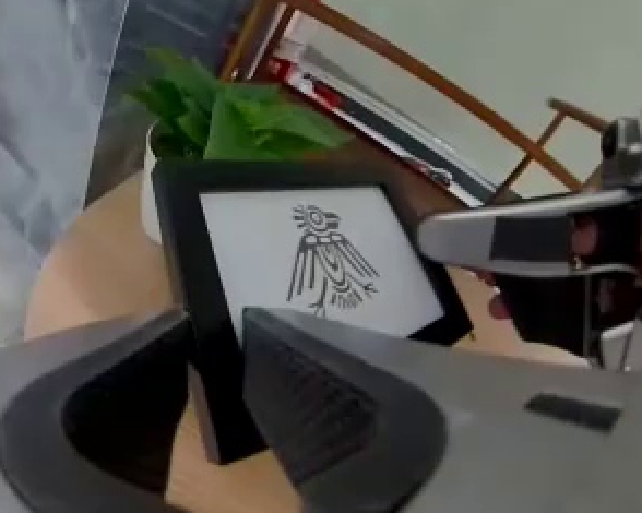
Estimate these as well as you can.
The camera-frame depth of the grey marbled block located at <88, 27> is 23.0 cm.
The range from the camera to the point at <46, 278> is 20.5 cm.
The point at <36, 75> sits 27.6 cm from the camera.
